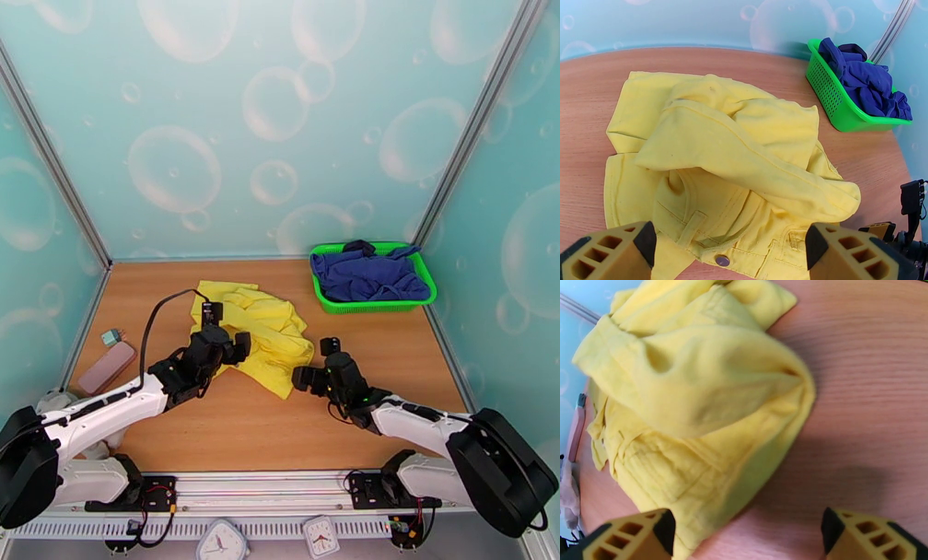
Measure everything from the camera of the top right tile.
[request] how far left or right do the fingers have to go to be in line with the green basket located at column 829, row 87
Give it in cm.
[reply] Right: 20.4 centimeters.
[request] Does the TCP fall short of the waistband located at column 753, row 263 after 9 centimeters along its heading?
[reply] No.
[request] Tell me how much farther the gripper must advance to line up with the green basket located at column 829, row 87. Give it in cm.
[reply] Approximately 31.6 centimeters.
[request] in gripper frame, up/down to the waistband located at column 753, row 263 (cm)?
[reply] Down: 12.4 centimeters.
